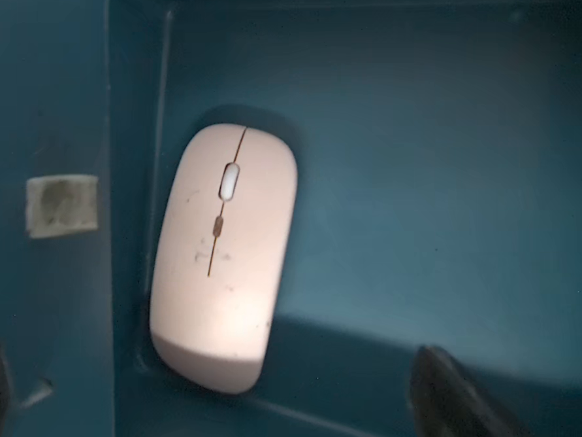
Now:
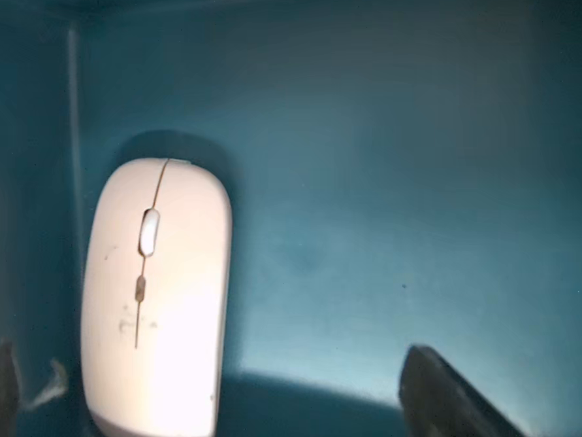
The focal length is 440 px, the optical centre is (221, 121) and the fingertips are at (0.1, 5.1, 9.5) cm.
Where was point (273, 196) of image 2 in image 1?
[329, 167]
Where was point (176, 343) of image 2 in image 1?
[244, 273]
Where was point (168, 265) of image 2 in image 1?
[243, 210]
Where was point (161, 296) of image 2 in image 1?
[234, 234]
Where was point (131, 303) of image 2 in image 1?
[208, 237]
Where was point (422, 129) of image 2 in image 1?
[460, 124]
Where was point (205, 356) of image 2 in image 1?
[263, 291]
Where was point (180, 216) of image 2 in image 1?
[256, 171]
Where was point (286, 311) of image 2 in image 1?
[332, 264]
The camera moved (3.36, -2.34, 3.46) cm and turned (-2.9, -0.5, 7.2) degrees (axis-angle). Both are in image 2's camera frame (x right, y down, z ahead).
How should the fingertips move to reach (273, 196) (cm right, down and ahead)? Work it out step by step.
Match in image 1: (329, 167)
Lens distortion: small
Corrected for the turn = (329, 167) rotated by (2.9, 0.5, -7.2) degrees = (336, 131)
Shift in y = 131 − 196 = -65 px
Pixels from centre = 131 − 121 = 10 px
Depth = (focal length × move down − pixels from centre × move ahead) ÷ shift = (440 × (-2.34) − 10 × 3.46) ÷ (-65) = (-1029.6 − 34.6) ÷ (-65) = -1064.2 ÷ (-65) = 16.4 cm
Right of the camera ≈ 1.9 cm
Down from the camera ≈ 2.6 cm
Offset = (right, down, depth) − fingertips = (1.9, 2.6, 16.4) − (0.1, 5.1, 9.5) = (1.8, -2.5, 6.9) cm
Would the fingertips close on that exact spot? no
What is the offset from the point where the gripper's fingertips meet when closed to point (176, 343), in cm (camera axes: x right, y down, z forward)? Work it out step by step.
Match in image 1: (244, 273)
Lens distortion: small
Corrected for the turn = (244, 273) rotated by (2.9, 0.5, -7.2) degrees = (265, 244)
Shift in y = 244 − 343 = -99 px
Pixels from centre = 244 − 121 = 123 px
Depth = (focal length × move down − pixels from centre × move ahead) ÷ shift = (440 × (-2.34) − 123 × 3.46) ÷ (-99) = (-1029.6 − 425.58) ÷ (-99) = -1455.18 ÷ (-99) = 14.7 cm
Right of the camera ≈ -1.5 cm
Down from the camera ≈ 6.9 cm
Offset = (right, down, depth) − fingertips = (-1.5, 6.9, 14.7) − (0.1, 5.1, 9.5) = (-1.6, 1.8, 5.2) cm
Would the fingertips close on that exact spot? no
